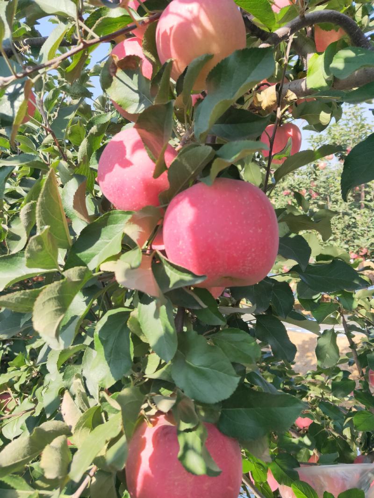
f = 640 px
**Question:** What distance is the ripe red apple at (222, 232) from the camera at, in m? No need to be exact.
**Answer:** 0.42 metres

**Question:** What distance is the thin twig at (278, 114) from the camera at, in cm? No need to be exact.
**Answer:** 62 centimetres

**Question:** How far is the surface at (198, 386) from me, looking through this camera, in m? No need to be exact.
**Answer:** 0.42 metres

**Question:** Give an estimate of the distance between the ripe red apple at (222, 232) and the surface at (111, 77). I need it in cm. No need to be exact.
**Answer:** 16 centimetres

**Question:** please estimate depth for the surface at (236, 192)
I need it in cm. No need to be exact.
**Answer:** 43 centimetres

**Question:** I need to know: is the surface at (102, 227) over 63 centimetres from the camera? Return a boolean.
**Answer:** false

